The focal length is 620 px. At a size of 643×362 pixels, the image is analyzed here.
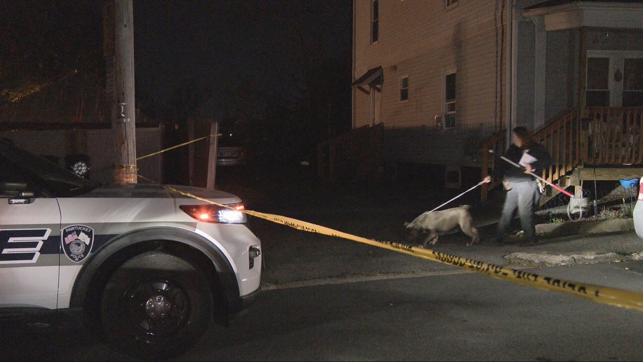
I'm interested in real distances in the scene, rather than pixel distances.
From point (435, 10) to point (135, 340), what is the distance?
14.3 meters

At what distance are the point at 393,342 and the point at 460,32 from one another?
12.1 meters

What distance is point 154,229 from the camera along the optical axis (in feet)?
14.8

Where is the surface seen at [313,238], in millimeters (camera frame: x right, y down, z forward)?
(-120, 896, 9531)

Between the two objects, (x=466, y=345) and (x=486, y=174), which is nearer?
(x=466, y=345)

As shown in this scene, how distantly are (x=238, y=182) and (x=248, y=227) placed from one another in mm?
13992

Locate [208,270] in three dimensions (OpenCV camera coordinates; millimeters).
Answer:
(-872, 688, 4758)

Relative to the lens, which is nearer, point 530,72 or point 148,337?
point 148,337

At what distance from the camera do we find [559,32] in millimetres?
13289

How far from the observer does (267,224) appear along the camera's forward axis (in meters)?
10.7

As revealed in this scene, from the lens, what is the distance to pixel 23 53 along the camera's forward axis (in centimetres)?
1895

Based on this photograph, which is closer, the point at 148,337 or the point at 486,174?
the point at 148,337

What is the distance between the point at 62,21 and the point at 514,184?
18695 mm

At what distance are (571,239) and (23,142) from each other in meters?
11.5

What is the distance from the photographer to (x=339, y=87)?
30.4 m

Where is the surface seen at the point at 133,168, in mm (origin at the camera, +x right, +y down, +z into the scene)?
(-2270, -149, 7438)

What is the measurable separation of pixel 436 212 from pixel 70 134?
908 centimetres

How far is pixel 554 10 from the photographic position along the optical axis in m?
12.5

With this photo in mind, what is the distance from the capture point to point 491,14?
46.5ft

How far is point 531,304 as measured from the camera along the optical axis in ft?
19.9

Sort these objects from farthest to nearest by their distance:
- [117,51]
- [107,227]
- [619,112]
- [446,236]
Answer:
[619,112]
[446,236]
[117,51]
[107,227]

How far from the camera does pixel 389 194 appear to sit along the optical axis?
15086 mm

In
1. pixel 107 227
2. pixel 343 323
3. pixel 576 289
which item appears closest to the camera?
pixel 576 289
